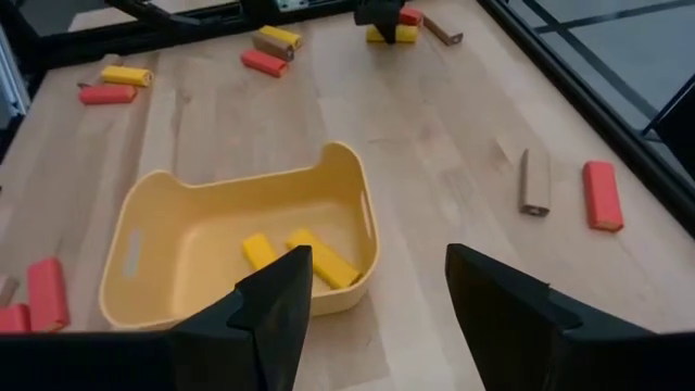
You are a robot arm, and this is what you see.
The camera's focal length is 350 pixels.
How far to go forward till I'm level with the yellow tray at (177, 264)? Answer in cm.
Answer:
About 19.4 cm.
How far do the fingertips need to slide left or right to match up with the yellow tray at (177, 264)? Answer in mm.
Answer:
Probably 175 mm to the left.
